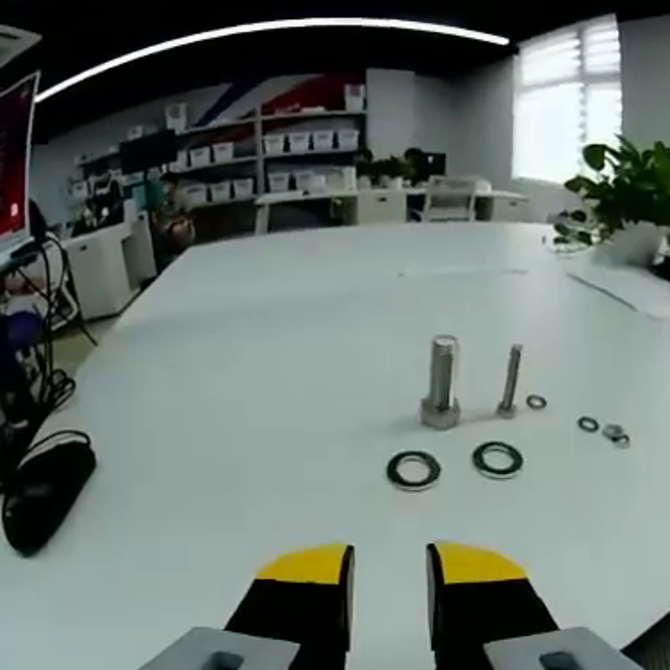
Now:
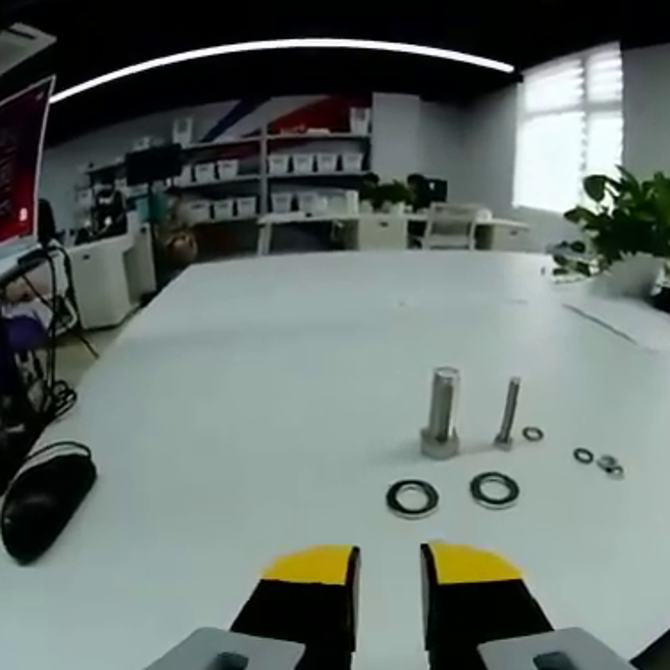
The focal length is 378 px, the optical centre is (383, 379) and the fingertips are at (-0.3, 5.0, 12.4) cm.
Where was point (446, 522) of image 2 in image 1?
[448, 494]
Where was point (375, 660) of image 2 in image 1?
[377, 643]
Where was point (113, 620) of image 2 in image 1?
[114, 612]
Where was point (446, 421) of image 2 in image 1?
[446, 391]
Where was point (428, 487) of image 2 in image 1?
[429, 459]
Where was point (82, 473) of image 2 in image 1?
[82, 461]
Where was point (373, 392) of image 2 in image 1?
[372, 365]
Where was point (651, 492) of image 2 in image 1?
[657, 464]
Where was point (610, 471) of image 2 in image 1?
[616, 440]
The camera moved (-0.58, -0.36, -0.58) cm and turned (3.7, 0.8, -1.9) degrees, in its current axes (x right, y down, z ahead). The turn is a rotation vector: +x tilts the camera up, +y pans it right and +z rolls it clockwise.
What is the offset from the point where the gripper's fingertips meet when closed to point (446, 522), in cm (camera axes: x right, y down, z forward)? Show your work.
Match in image 1: (448, 494)
Lens distortion: small
Corrected for the turn = (448, 494) rotated by (-3.7, -0.8, 1.9) degrees = (440, 523)
Disparity in x = 440 - 446 = -6 px, too small to triangulate
Depth ~ 23.2 cm
Right of the camera ~ 4.1 cm
Down from the camera ~ 9.4 cm
Offset = (right, down, depth) - fingertips = (4.1, 9.4, 23.2) - (-0.3, 5.0, 12.4) = (4.4, 4.4, 10.8) cm
Between the fingers? no
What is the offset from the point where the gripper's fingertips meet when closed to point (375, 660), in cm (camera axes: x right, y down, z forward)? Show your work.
Match in image 1: (377, 643)
Lens distortion: too large to triangulate
Depth ~ 14.9 cm
Right of the camera ~ -0.4 cm
Down from the camera ~ 13.9 cm
Offset = (right, down, depth) - fingertips = (-0.4, 13.9, 14.9) - (-0.3, 5.0, 12.4) = (-0.1, 8.9, 2.5) cm
Between the fingers? no
